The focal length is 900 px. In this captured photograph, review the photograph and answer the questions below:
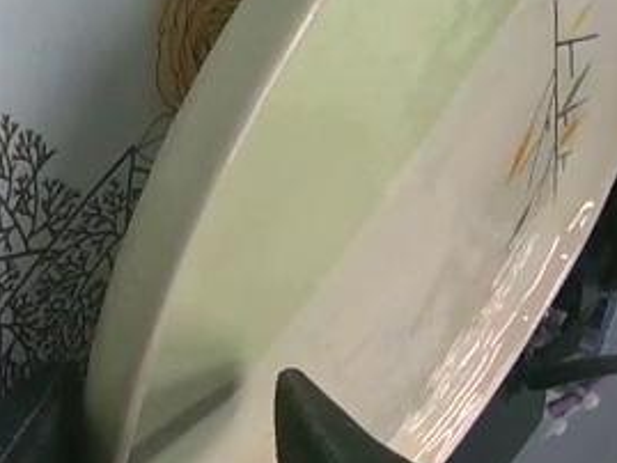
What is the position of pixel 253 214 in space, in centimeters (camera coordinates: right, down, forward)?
(-0.9, -0.3, 14.2)

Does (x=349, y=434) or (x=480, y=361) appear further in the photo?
(x=480, y=361)

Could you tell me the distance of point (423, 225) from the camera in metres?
0.199

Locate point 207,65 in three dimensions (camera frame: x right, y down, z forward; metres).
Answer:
(-0.013, -0.021, 0.114)

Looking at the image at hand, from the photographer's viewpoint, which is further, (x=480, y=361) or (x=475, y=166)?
(x=480, y=361)

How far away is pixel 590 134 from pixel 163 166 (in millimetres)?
169

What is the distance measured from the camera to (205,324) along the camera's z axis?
0.140 metres

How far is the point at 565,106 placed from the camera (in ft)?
0.766

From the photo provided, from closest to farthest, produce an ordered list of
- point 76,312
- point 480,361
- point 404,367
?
point 76,312
point 404,367
point 480,361

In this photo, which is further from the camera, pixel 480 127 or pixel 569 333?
pixel 569 333

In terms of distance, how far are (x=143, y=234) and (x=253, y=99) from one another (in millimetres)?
22

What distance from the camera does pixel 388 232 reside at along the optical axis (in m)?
0.187

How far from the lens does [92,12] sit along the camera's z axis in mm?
133

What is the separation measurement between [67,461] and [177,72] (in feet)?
0.221

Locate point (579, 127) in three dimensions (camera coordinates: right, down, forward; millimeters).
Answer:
(68, -26, 244)

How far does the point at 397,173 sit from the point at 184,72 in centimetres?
4.9

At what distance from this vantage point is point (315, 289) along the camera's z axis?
169 millimetres

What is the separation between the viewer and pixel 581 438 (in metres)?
0.514

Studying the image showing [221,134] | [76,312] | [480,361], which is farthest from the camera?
[480,361]

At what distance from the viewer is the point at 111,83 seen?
0.140 m

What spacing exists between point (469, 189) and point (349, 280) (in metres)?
0.046

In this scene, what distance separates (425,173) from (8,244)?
0.299 feet

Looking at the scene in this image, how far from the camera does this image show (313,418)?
11.6 cm
